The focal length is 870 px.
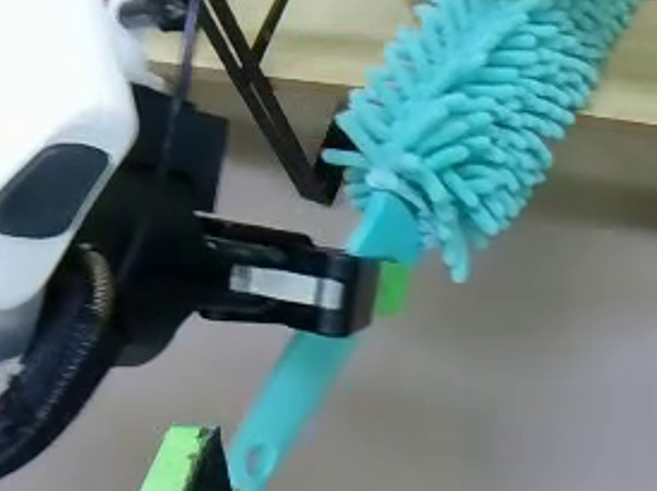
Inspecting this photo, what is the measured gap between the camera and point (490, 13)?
0.398 metres

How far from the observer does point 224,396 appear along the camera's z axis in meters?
0.601

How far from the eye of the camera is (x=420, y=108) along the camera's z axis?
14.88 inches

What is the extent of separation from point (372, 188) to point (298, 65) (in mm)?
166

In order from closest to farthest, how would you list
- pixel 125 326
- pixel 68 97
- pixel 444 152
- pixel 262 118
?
pixel 68 97
pixel 125 326
pixel 444 152
pixel 262 118

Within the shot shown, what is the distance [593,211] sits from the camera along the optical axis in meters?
0.590

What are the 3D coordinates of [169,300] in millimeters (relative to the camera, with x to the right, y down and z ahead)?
(-50, 17, 271)

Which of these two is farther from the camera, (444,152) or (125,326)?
(444,152)

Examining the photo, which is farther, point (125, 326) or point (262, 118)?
point (262, 118)

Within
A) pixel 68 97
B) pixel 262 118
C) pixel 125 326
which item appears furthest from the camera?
pixel 262 118

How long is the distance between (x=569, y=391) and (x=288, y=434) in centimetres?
25.2

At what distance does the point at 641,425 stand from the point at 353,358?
196mm

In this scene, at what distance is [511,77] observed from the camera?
0.390m

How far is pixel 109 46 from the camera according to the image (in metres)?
0.206

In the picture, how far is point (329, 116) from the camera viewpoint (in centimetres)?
65.4

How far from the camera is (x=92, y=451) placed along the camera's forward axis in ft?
1.994

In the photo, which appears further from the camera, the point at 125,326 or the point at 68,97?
the point at 125,326

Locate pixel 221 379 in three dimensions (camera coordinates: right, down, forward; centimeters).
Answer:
(-7.6, 9.4, 60.8)

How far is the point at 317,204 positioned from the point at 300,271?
35.8 cm

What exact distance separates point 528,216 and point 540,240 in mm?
21

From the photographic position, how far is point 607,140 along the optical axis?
0.612 meters

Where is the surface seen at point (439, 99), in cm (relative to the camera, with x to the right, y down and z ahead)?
(4.9, -6.5, 38.0)

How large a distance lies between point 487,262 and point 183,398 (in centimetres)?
23.5
